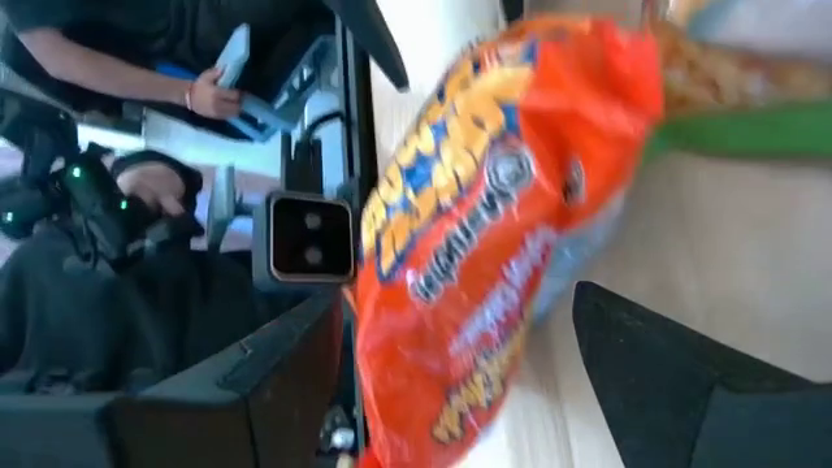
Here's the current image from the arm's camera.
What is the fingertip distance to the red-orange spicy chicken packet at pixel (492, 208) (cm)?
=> 2.8
